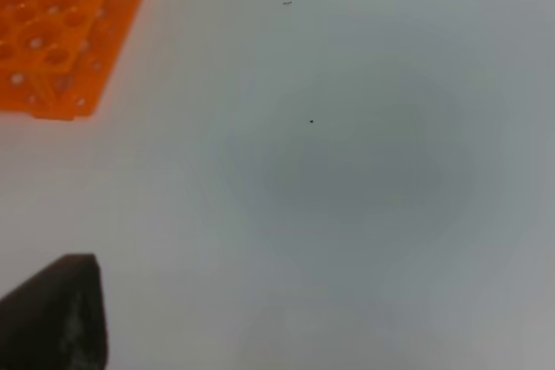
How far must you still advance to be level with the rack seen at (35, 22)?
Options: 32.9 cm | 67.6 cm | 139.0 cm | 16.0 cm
32.9 cm
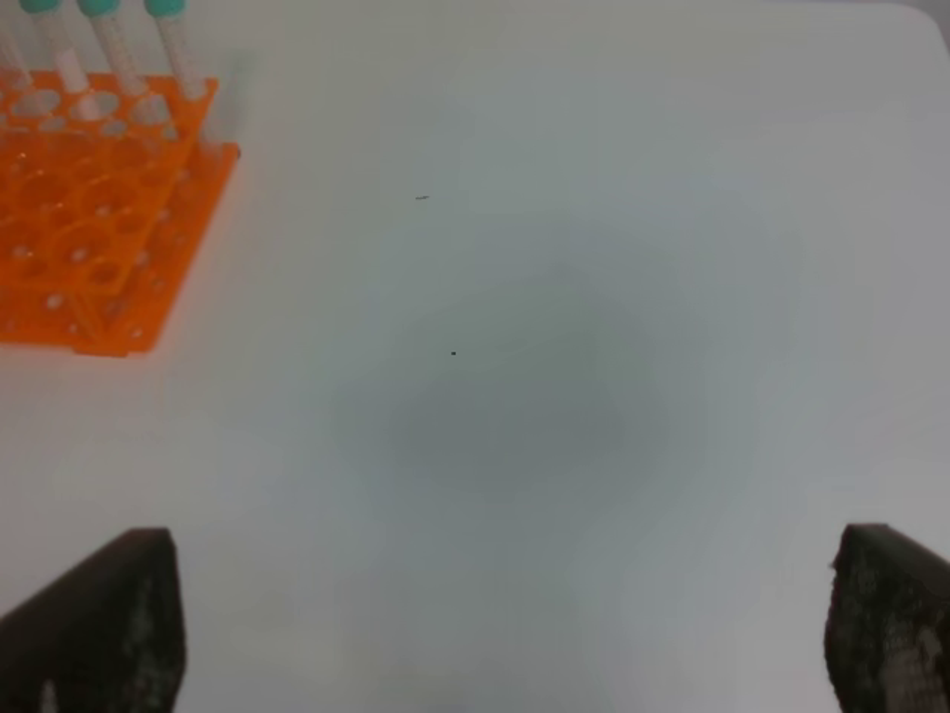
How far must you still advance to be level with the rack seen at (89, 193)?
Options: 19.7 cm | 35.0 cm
35.0 cm
